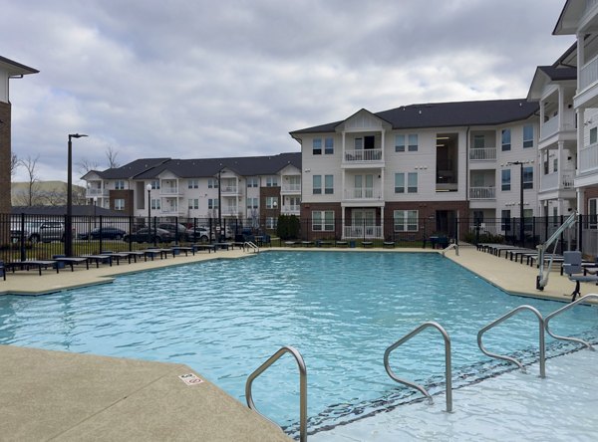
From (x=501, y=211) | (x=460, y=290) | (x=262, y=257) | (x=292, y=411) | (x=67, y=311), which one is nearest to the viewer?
(x=292, y=411)

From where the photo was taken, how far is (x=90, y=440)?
379 cm

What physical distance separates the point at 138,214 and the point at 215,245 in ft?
167

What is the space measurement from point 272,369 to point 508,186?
36.5 m

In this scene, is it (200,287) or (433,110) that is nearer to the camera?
(200,287)

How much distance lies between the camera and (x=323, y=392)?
6172mm

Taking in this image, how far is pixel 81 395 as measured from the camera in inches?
190

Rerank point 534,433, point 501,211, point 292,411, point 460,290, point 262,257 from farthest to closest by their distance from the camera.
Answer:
point 501,211 > point 262,257 > point 460,290 > point 292,411 > point 534,433

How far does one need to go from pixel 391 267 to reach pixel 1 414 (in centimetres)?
1877

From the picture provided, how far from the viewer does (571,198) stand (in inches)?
1081

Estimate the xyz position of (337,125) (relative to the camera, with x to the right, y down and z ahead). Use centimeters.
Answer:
(344, -853, 3981)

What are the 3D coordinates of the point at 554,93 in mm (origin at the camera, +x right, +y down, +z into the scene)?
(16120, -8076, 28016)

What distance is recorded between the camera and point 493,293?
1374cm

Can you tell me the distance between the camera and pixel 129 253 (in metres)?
22.5

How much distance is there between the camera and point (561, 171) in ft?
86.7

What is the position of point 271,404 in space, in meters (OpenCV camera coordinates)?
(-0.36, 2.42, 5.86)

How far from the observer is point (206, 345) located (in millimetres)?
8320

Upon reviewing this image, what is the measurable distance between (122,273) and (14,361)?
1252 cm

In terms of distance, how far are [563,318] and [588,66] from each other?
1584 centimetres

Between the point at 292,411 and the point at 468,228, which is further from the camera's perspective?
the point at 468,228

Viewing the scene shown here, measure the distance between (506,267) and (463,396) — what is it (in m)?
15.4

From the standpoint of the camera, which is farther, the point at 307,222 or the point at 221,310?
the point at 307,222

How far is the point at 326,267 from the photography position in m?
21.8
